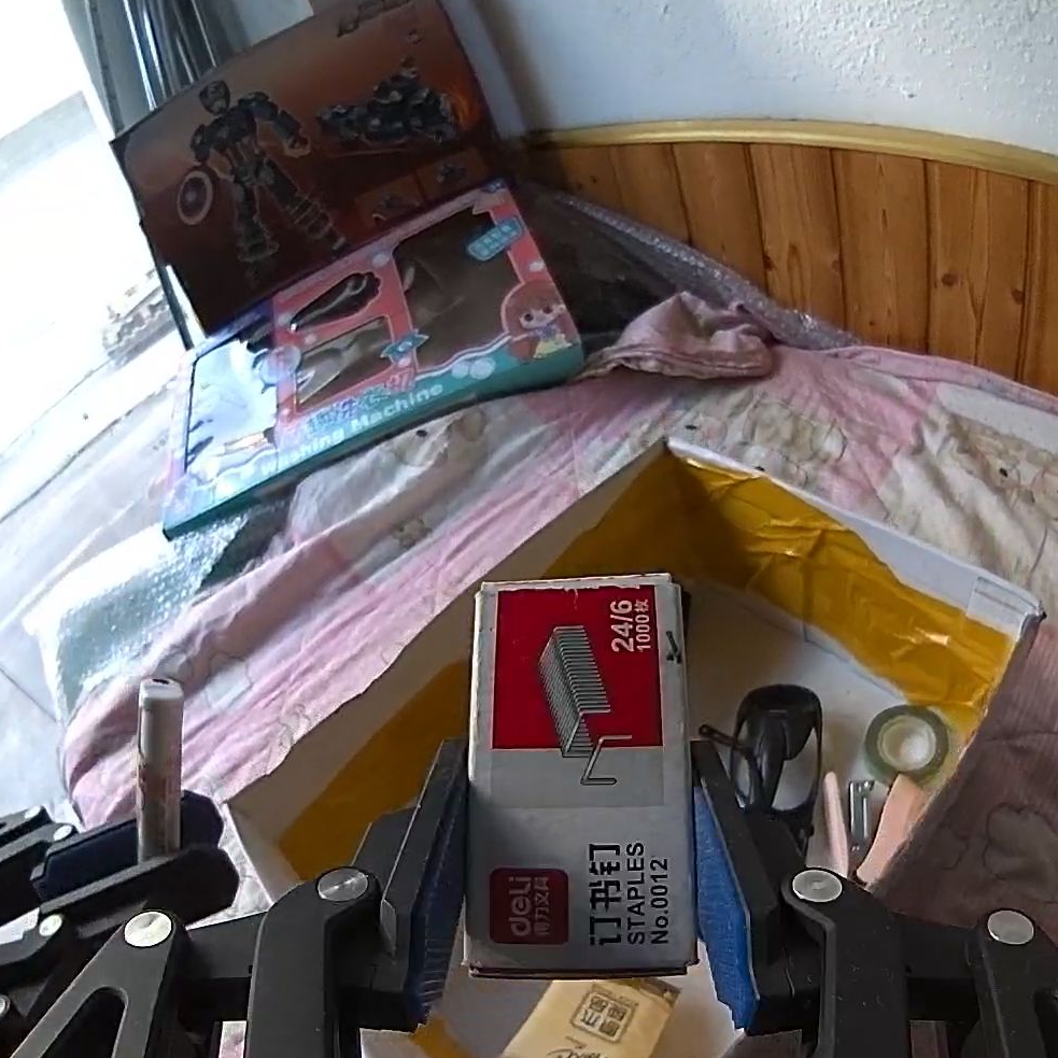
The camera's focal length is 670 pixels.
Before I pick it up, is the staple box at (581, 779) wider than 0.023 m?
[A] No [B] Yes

B

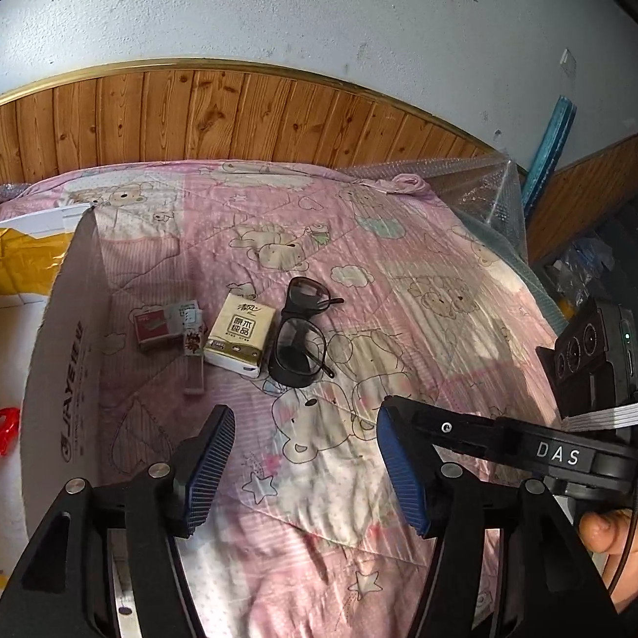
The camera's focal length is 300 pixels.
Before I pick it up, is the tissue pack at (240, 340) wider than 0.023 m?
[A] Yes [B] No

A

